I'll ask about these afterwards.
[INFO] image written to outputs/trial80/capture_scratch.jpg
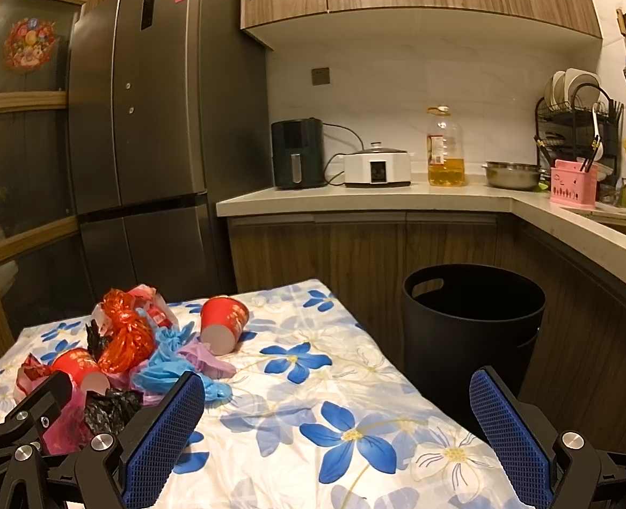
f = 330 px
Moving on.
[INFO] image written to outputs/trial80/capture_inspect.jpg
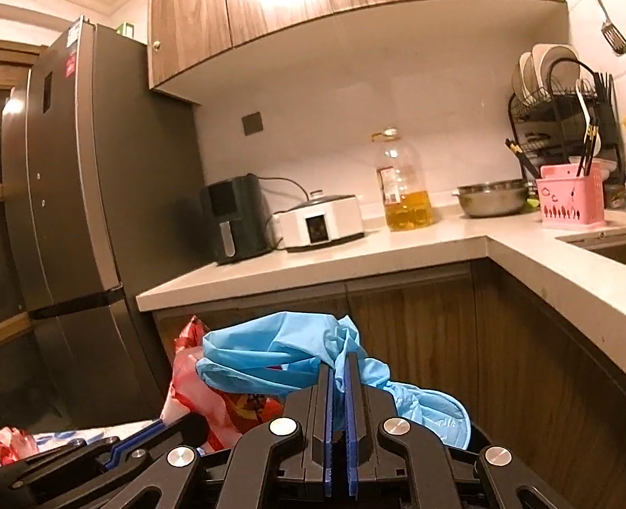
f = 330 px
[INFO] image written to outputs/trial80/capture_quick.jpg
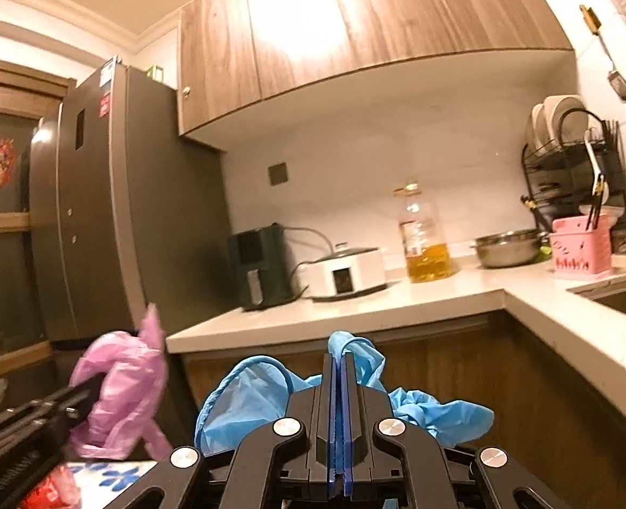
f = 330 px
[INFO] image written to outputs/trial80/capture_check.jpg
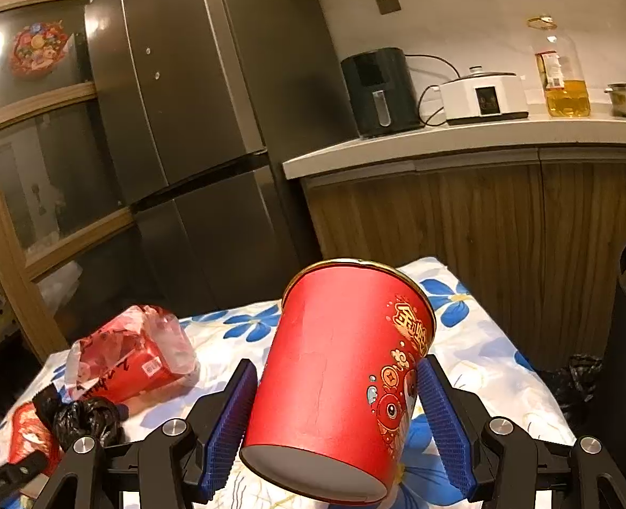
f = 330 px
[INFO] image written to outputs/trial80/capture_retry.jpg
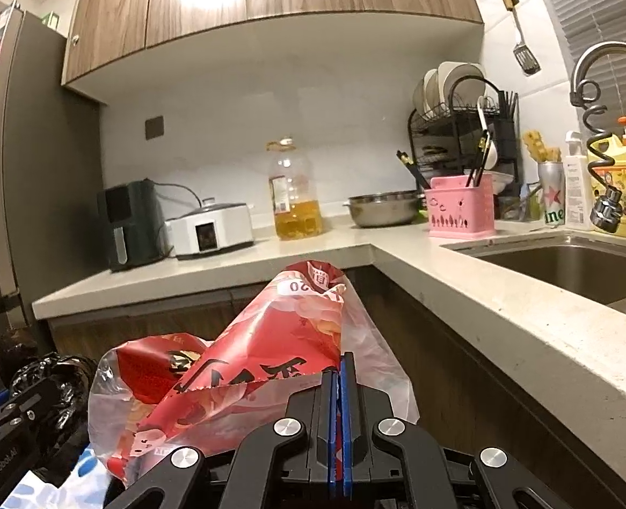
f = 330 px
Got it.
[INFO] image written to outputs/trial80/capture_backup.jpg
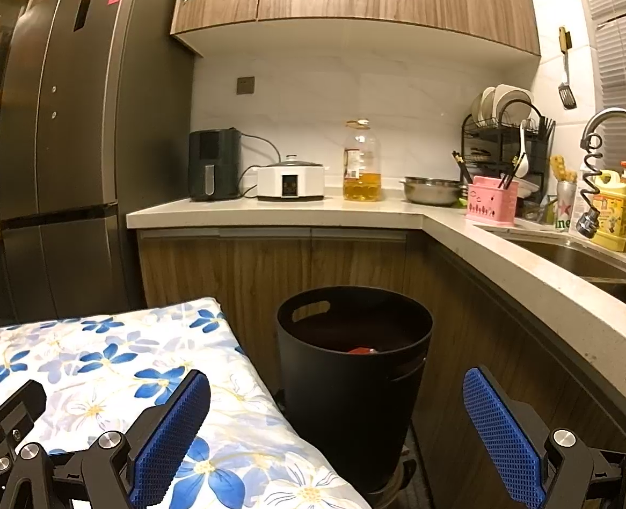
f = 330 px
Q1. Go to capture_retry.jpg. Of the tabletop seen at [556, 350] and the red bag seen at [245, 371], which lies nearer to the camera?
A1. red bag

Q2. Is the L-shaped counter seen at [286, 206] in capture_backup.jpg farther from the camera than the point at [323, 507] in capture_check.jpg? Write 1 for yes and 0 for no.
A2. 1

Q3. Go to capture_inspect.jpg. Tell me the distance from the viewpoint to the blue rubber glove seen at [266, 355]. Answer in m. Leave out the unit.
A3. 0.120

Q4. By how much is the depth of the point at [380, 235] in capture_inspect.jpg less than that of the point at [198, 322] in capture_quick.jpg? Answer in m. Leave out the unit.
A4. 0.160

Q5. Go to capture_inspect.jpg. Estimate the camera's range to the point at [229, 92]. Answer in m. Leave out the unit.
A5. 1.306

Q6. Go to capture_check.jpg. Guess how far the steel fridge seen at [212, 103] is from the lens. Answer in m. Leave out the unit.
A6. 0.745

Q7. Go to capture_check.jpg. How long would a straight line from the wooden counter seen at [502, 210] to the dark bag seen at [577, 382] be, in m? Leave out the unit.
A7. 0.433

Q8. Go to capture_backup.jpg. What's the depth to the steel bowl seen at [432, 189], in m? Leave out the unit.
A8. 1.235

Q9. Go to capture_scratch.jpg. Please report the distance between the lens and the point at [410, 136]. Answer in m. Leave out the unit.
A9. 1.400

